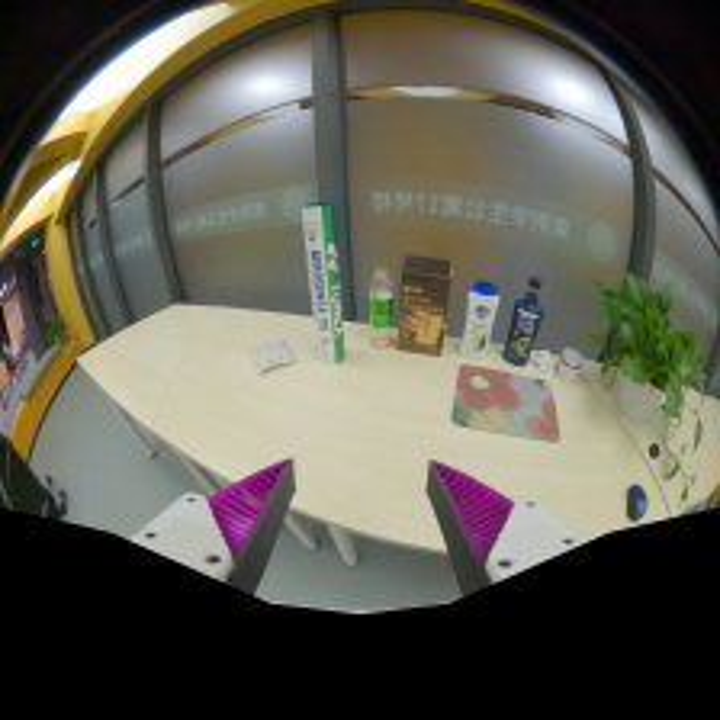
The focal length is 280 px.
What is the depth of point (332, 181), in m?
0.67
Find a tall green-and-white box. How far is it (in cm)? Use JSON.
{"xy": [323, 284], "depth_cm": 58.2}
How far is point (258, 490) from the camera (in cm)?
11.9
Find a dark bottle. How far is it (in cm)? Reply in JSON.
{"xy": [525, 323], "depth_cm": 59.9}
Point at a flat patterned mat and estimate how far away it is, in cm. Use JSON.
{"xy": [506, 396], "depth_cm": 58.0}
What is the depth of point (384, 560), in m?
0.92
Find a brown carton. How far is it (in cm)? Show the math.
Position in the image: (425, 306)
Opposite edges: (400, 306), (448, 306)
Size in the image = 448 − 400 = 48 px
Real size ≈ 11.6 cm
Distance from the camera = focal length × real size ÷ size in the image = 280 × 11.6 ÷ 48 = 67.7 cm
